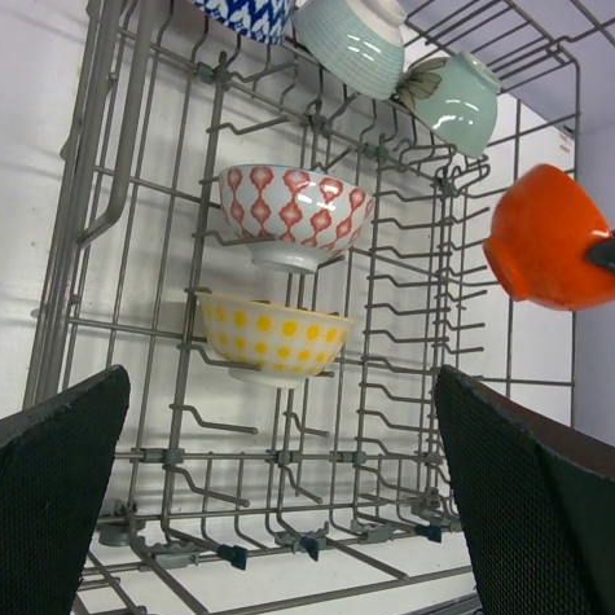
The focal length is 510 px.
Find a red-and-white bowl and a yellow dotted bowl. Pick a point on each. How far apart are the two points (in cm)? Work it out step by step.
Red-and-white bowl: pixel (313, 212), depth ≈ 32.6 cm
Yellow dotted bowl: pixel (293, 343), depth ≈ 32.7 cm
Gap across the image ≈ 8.5 cm
Depth gap = 32.7 − 32.6 = 0.1 cm
Distance = √(gap across the image² + depth gap²) = √(8.5² + 0.1²) = 8.5 cm
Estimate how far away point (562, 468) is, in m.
0.079
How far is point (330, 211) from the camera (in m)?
0.329
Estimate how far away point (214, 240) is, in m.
0.430
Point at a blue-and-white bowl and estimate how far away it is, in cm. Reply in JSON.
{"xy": [262, 20], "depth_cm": 35.0}
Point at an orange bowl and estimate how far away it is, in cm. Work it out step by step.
Position in the image: (547, 223)
Opposite edges: (510, 187), (589, 306)
Apparent size = √((589 − 510)² + (306 − 187)²) = 143 px
True size ≈ 10.1 cm
Depth = focal length × true size ÷ apparent size = 510 × 10.1 ÷ 143 = 36.0 cm
